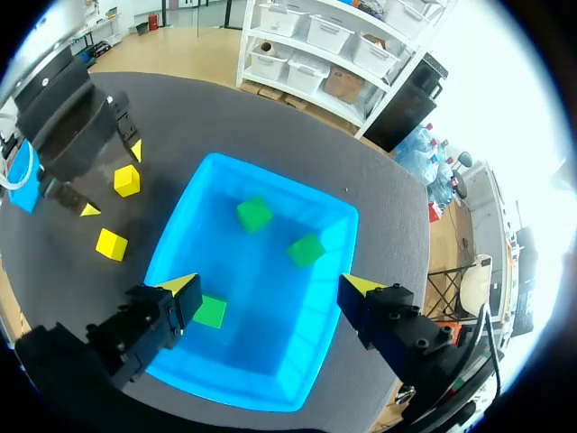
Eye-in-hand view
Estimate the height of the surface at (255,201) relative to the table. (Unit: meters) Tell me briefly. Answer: It's 0.036 m up.
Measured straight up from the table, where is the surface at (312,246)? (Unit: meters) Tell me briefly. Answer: It's 0.038 m up.
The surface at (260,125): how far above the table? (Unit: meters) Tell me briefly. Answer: Its height is 0.000 m.
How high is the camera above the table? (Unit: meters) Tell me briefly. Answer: The camera is at 0.230 m.
